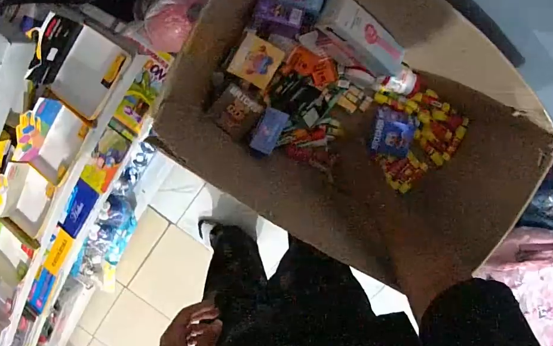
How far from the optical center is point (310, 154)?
2.394 feet

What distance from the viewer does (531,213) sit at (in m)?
0.602

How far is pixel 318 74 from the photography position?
0.672 m

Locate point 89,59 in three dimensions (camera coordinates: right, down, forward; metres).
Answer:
(-0.303, -0.202, 0.539)

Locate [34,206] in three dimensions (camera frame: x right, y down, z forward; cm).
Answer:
(-48.2, 5.0, 62.2)

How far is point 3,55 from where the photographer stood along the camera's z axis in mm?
261

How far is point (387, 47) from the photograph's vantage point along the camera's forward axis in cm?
60.2

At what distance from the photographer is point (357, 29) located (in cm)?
56.3

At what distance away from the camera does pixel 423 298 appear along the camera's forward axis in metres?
0.406

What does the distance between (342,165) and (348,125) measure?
3.27 inches

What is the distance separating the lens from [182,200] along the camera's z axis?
1349mm

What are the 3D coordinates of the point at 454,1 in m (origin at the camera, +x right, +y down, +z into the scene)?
(0.279, -0.279, 0.486)

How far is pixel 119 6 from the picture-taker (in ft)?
2.499
